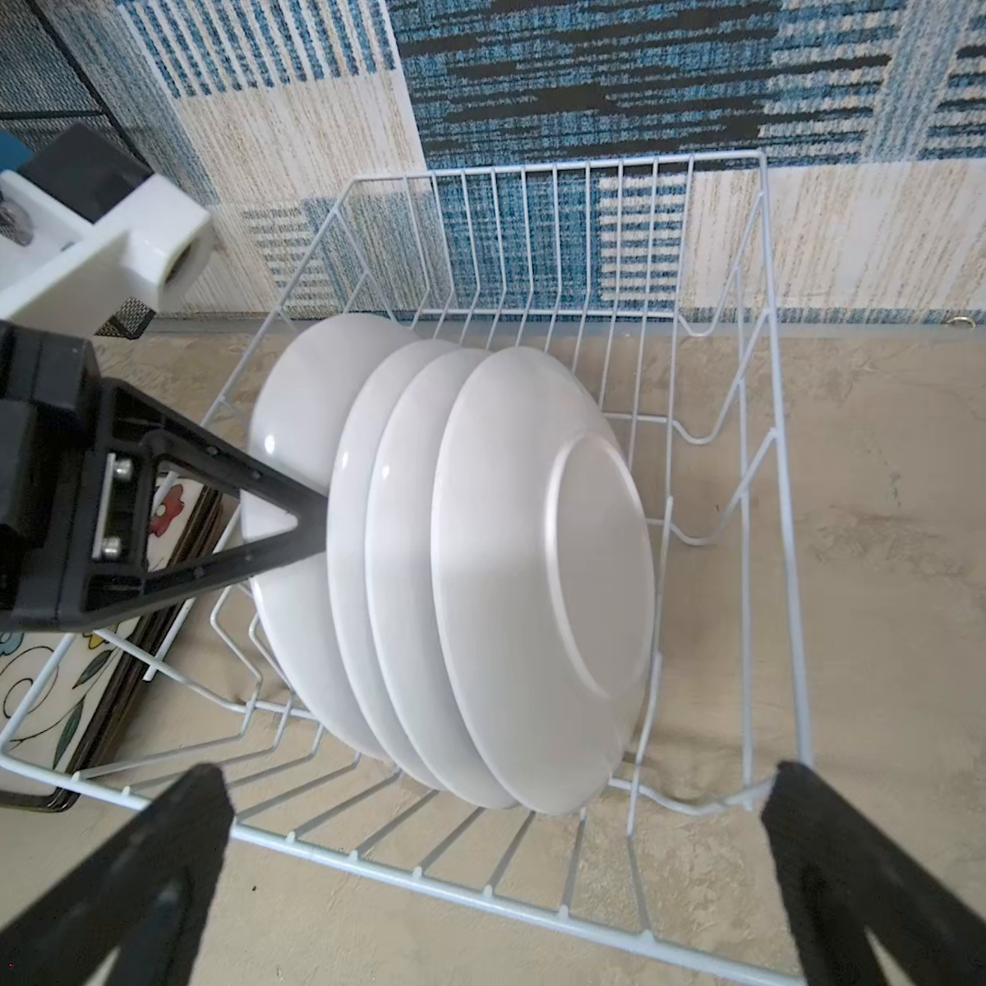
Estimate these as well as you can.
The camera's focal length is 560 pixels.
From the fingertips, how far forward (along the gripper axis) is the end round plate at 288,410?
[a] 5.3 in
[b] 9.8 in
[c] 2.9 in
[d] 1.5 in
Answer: [a]
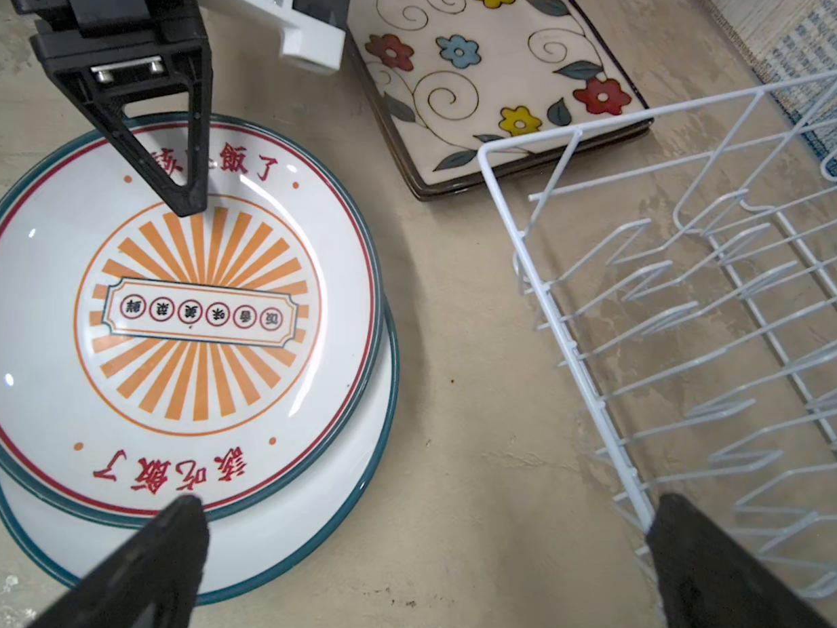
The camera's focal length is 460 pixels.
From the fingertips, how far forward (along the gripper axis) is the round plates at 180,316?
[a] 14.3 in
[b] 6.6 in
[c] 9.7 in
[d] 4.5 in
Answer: [b]
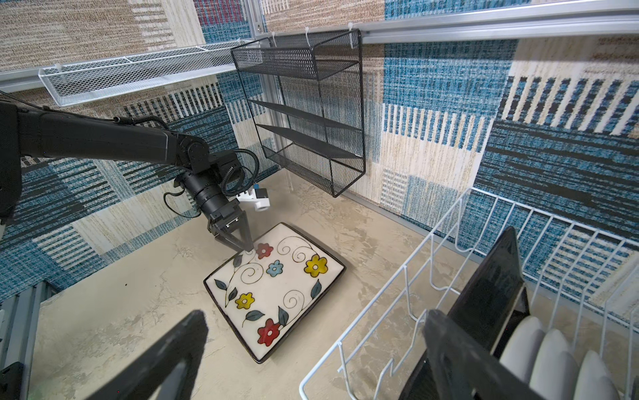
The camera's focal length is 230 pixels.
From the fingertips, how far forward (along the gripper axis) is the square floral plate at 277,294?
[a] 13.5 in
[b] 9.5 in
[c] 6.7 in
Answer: [b]
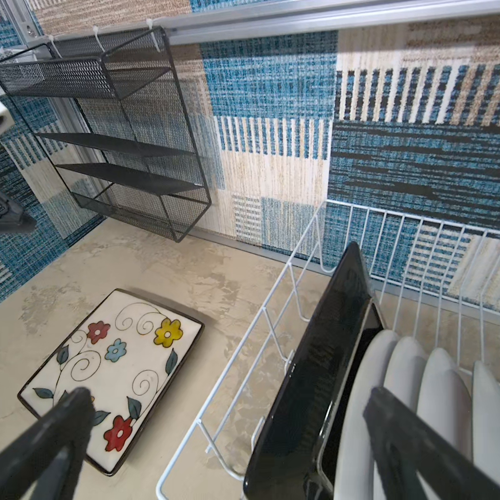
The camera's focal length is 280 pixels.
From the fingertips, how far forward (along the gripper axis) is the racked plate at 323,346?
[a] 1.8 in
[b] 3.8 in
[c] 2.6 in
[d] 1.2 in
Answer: [b]
